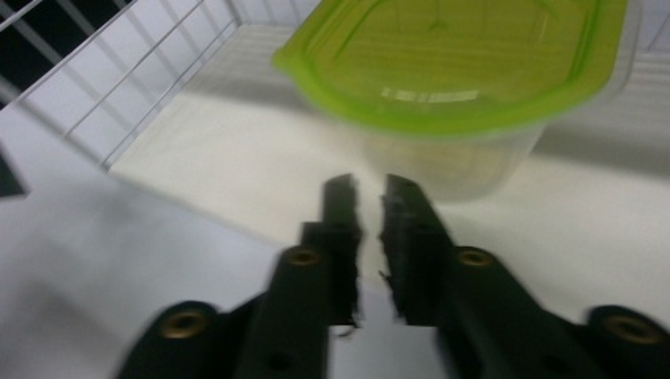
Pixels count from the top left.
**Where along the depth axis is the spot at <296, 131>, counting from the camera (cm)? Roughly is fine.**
about 19 cm

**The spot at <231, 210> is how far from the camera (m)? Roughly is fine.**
about 0.17 m

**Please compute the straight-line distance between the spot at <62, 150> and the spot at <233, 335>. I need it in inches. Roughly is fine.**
about 11 in

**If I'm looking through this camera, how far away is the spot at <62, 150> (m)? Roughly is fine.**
about 0.26 m

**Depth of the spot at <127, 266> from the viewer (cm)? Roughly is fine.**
about 19 cm

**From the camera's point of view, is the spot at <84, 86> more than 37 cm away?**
no

